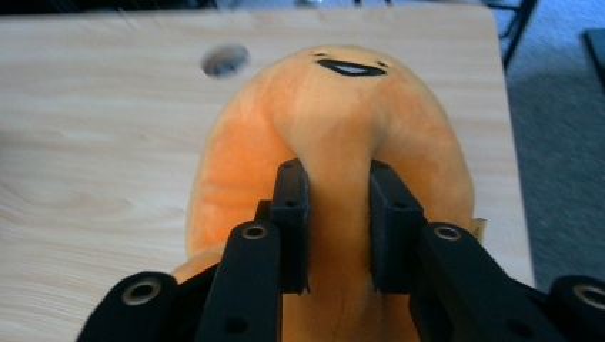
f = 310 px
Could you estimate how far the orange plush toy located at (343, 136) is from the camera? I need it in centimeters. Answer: 9.3
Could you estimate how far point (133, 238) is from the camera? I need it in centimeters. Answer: 22.6
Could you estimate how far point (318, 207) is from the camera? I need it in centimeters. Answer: 9.3
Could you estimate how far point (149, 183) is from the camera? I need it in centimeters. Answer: 25.0
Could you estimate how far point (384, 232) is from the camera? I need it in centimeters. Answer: 7.8
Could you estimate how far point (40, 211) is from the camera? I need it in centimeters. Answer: 25.4
